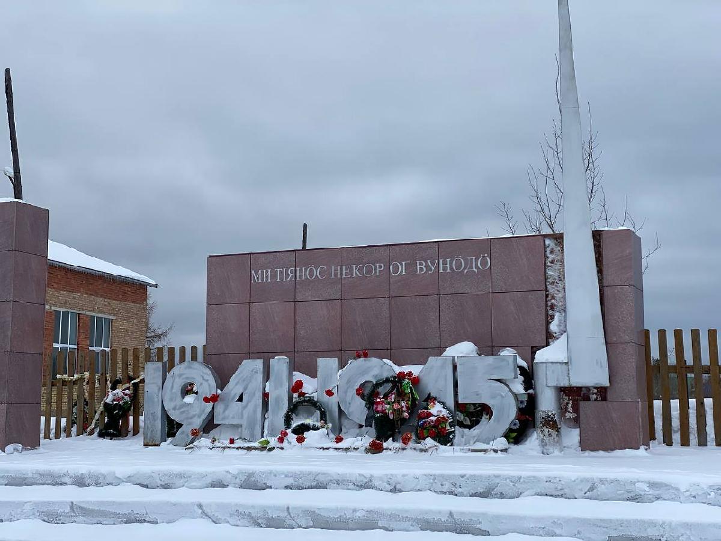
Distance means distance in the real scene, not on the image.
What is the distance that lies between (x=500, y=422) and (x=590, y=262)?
2.60 m

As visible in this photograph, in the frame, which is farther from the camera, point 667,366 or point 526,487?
point 667,366

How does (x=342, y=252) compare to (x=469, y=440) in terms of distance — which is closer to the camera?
(x=469, y=440)

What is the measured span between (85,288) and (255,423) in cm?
1600

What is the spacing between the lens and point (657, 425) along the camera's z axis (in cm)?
1298

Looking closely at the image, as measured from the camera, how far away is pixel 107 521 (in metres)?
7.91

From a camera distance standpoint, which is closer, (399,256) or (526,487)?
(526,487)

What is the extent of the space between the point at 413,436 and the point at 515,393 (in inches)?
62.4

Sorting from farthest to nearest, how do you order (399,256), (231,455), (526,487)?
(399,256)
(231,455)
(526,487)

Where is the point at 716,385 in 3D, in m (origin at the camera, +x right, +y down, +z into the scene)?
(5.49, 1.77, 12.09)

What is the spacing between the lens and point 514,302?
1209 cm

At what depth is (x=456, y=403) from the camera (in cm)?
1136

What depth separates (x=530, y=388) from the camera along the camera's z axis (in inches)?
450

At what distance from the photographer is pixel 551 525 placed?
6750 mm

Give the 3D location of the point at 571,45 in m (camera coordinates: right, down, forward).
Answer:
(3.13, -3.35, 11.66)

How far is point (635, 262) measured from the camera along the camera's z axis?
11711 mm

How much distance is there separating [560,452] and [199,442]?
210 inches

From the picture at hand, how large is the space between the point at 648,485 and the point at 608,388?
13.9 feet

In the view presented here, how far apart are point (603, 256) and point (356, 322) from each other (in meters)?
4.06

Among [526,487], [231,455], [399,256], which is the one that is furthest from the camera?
[399,256]

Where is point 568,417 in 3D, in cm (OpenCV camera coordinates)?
(301, 213, 1134)

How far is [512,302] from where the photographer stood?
39.7 ft

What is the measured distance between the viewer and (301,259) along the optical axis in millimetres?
13445
